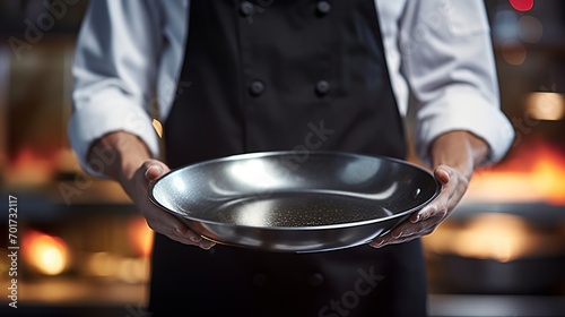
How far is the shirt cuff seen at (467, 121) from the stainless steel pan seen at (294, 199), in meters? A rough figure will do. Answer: 0.28 meters.
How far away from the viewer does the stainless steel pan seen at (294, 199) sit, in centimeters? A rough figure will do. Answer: 118 centimeters.
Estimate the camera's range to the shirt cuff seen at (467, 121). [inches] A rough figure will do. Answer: 52 inches.
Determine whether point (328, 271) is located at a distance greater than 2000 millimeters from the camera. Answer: No.
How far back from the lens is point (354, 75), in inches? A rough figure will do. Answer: 53 inches.
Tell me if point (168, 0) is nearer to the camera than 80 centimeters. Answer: No.
